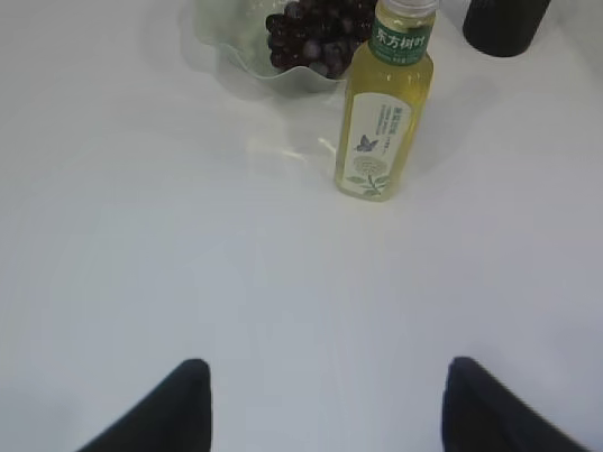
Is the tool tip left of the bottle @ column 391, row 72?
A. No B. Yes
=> B
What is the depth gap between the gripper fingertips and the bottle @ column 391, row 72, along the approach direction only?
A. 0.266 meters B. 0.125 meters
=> A
